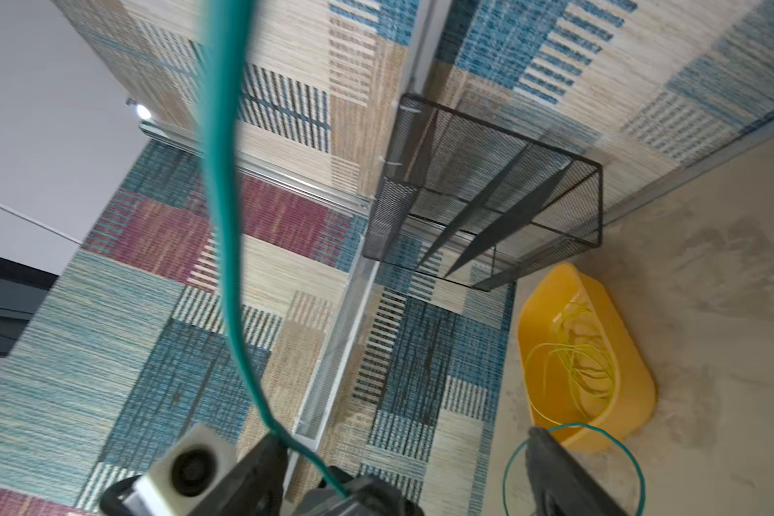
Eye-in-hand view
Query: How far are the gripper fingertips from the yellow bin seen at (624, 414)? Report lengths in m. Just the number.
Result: 0.366
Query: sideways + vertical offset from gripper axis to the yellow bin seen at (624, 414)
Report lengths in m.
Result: right: 0.243; down: 0.205
